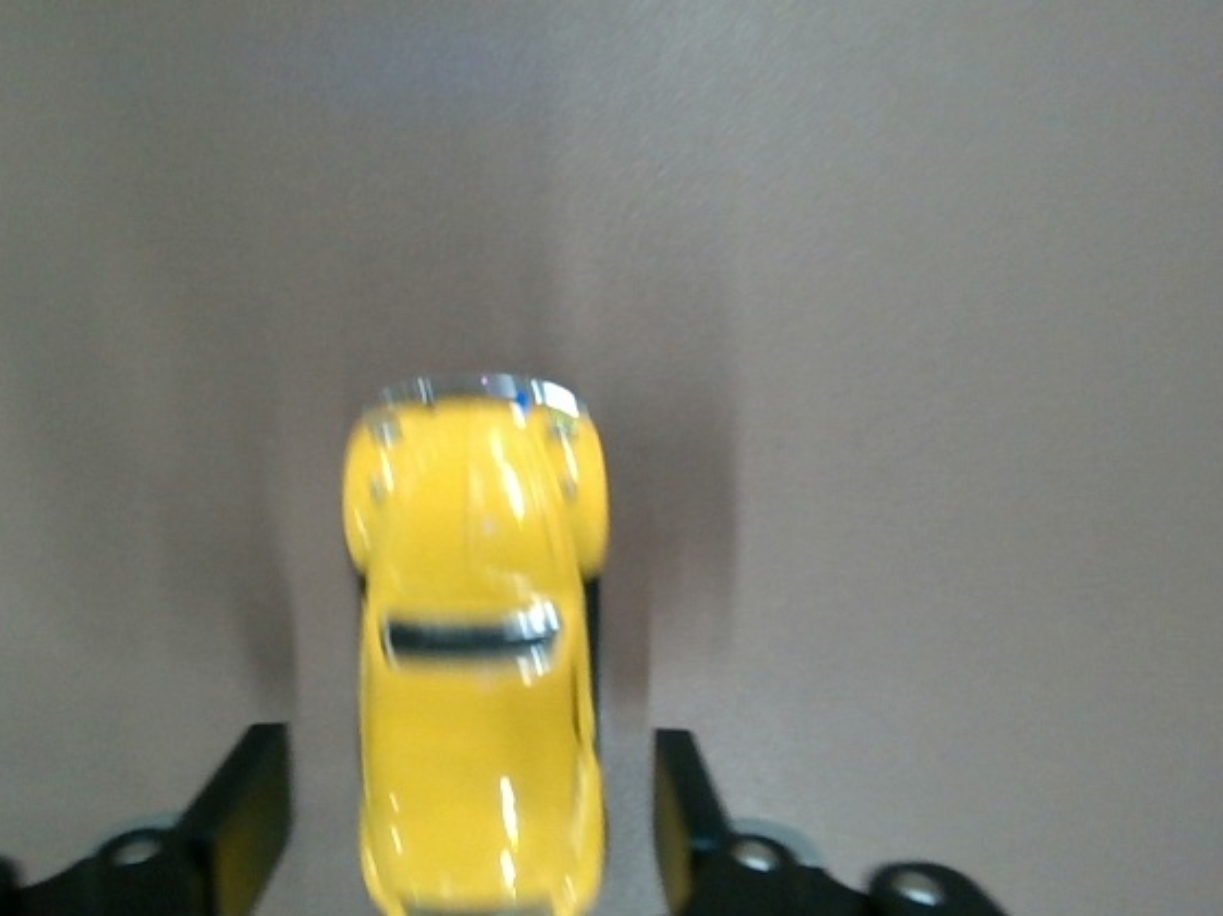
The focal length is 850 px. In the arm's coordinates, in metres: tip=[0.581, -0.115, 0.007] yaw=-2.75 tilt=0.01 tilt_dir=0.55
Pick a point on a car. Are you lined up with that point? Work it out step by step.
Car: pixel (477, 695)
Spot straight below the gripper: (476, 764)
Offset right in the image ≈ 0.003 m
Offset up in the image ≈ 0.028 m
Image right, in the arm's axes = (cos(yaw), sin(yaw)) = (cos(-2.75), sin(-2.75)) = (-0.924, -0.382)
Image up, in the arm's axes = (-sin(yaw), cos(yaw)) = (0.382, -0.924)
Move = offset right * image right + offset up * image up = 0.003 * (-0.924, -0.382) + 0.028 * (0.382, -0.924) = (0.008, -0.027) m
New position = tip + move = (0.581, -0.115) + (0.008, -0.027) = (0.589, -0.142) m
Distance to move = sqrt(0.008^2 + (-0.027)^2) = 0.028 m
Lined up (within 0.02 m)? 0.028 >= 0.02, so no
